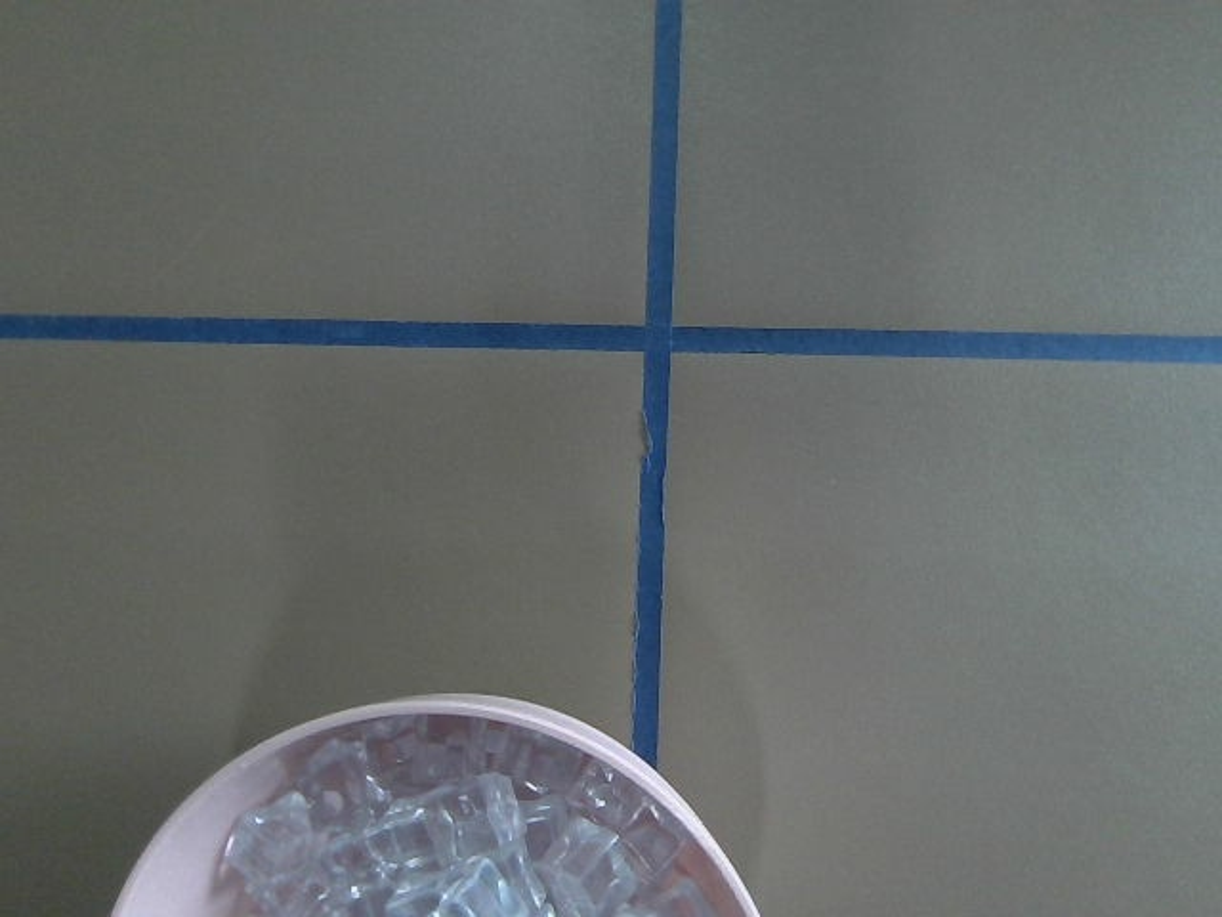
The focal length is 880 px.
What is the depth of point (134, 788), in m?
0.355
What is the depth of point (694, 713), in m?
0.344
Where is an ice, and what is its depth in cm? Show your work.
Location: (587, 874)
Endpoints: (546, 885), (623, 852)
Size in the image = sqrt((623 - 546)^2 + (885 - 852)^2) = 84 px
Physical size: about 2.7 cm
Depth = focal length * physical size / size in the image = 880 * 2.7 / 84 = 28.3 cm
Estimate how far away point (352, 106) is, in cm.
35.2
